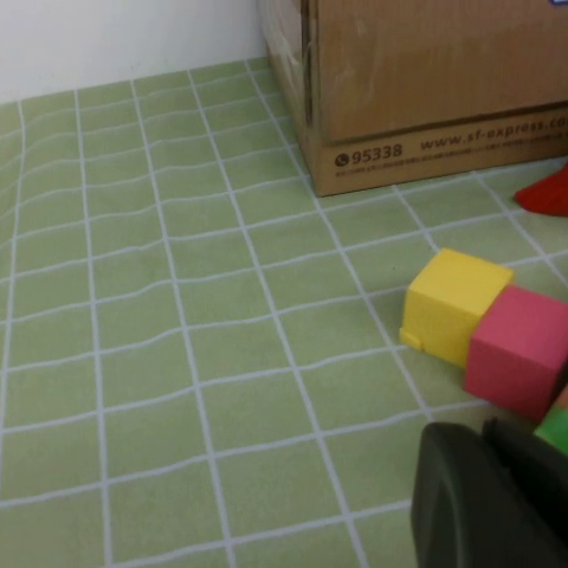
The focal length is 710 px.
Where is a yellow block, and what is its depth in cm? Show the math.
Location: (457, 303)
Endpoints: (423, 350), (476, 257)
Size in pixels = √((476 - 423)² + (350 - 257)²) = 107 px
Physical size ≈ 5.0 cm
Distance from the camera = focal length × physical size / size in pixels = 710 × 5.0 / 107 = 33.2 cm
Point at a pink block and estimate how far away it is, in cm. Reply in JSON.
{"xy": [524, 348], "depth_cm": 29.4}
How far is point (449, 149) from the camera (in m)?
0.435
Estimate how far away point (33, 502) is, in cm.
31.5
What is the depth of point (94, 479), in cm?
32.0
